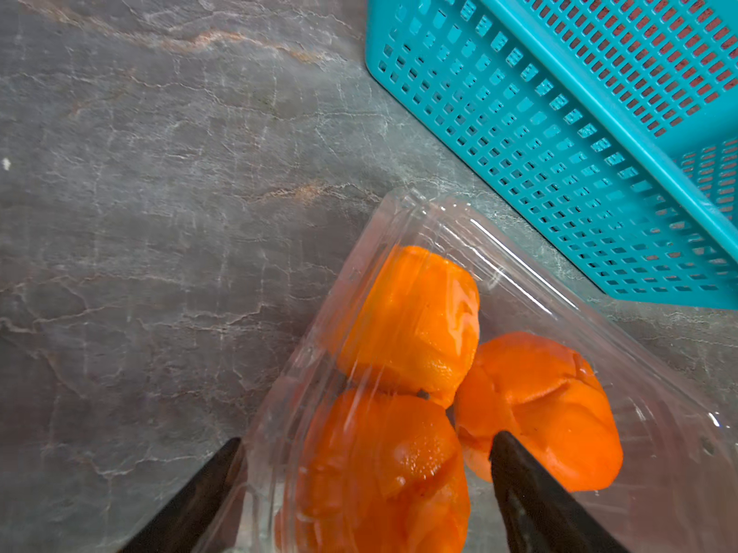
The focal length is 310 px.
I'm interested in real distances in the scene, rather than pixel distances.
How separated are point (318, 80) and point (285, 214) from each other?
0.10 metres

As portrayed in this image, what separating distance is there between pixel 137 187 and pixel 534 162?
0.23 m

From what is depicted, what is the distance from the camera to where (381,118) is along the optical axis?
0.23 m

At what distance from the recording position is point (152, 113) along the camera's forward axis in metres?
0.18

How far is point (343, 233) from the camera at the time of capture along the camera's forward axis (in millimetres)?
199

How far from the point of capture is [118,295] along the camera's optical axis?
151mm

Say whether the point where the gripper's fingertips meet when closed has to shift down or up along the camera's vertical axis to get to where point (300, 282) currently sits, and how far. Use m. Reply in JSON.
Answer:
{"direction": "up", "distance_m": 0.047}

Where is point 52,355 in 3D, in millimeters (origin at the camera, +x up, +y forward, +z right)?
(-33, 137, -141)

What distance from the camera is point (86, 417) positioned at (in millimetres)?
136

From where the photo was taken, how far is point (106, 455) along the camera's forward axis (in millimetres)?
136

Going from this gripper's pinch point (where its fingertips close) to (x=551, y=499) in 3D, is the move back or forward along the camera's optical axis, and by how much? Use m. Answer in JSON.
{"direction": "back", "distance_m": 0.027}

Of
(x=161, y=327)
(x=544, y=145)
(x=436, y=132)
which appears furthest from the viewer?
(x=436, y=132)

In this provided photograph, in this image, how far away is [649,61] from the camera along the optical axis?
298 mm

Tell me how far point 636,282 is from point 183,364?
0.985 ft

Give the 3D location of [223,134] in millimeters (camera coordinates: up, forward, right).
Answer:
(81, 187, -89)

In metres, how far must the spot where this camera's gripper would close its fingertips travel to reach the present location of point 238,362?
0.10

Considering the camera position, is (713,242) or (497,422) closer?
(497,422)

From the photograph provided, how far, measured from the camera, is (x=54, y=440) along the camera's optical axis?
0.13m

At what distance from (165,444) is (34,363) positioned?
64 millimetres

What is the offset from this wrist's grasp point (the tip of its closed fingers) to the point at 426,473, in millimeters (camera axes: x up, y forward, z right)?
(-15, 13, 20)

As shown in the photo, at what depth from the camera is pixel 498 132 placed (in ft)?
0.66

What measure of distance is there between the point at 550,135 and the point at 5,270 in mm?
280

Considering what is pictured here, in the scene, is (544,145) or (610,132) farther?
(544,145)

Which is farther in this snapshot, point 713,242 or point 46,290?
point 713,242

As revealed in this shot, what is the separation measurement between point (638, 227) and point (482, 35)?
0.14m

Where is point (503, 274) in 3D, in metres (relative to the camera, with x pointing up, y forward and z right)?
(0.001, 0.236, 0.102)

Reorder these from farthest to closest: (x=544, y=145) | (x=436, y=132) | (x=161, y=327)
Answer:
(x=436, y=132) → (x=544, y=145) → (x=161, y=327)
